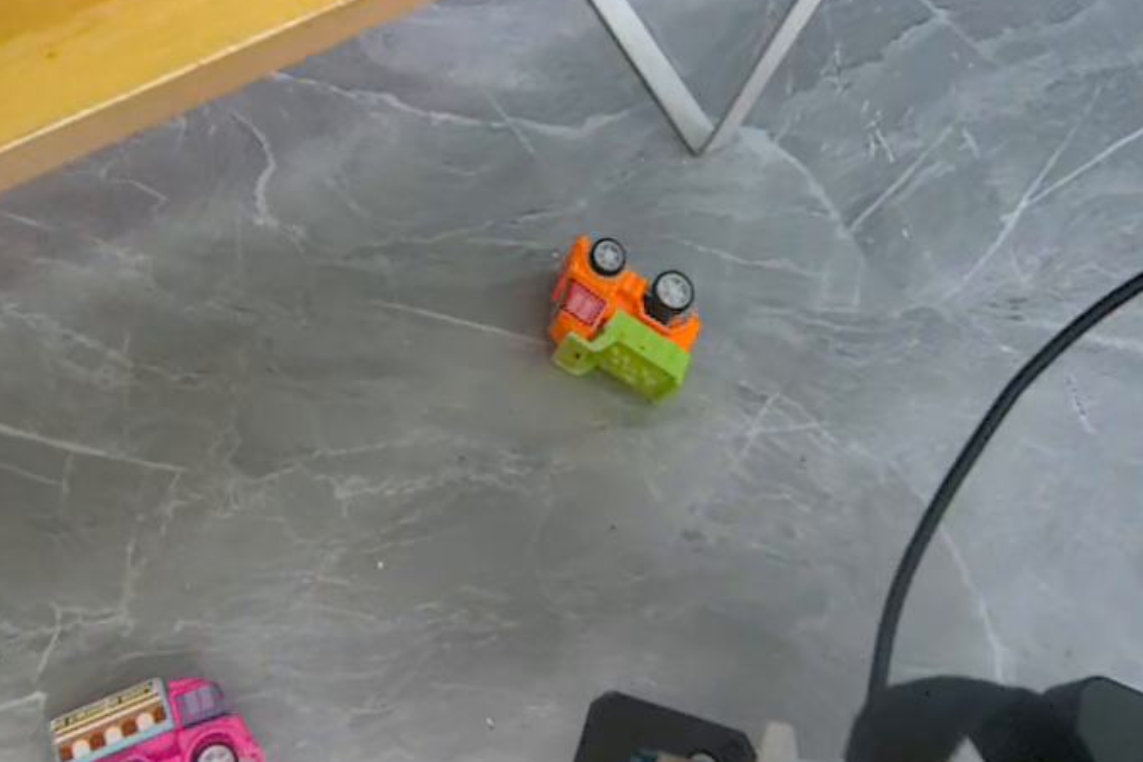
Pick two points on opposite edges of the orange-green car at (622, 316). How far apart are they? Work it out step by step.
Actual span ≈ 4.6 cm
Edges: (554, 292), (694, 342)
Span in the image = sqrt((694 - 554)^2 + (342 - 292)^2) = 149 px
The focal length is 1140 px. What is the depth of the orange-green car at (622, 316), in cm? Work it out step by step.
Distance = focal length * actual span / span in the image = 1140 * 4.6 / 149 = 35.2 cm
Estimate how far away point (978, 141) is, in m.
0.42
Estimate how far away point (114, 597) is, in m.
0.32
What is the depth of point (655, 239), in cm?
38.8
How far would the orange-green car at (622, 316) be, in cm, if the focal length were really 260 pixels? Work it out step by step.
Distance = focal length * actual span / span in the image = 260 * 4.6 / 149 = 8.0 cm
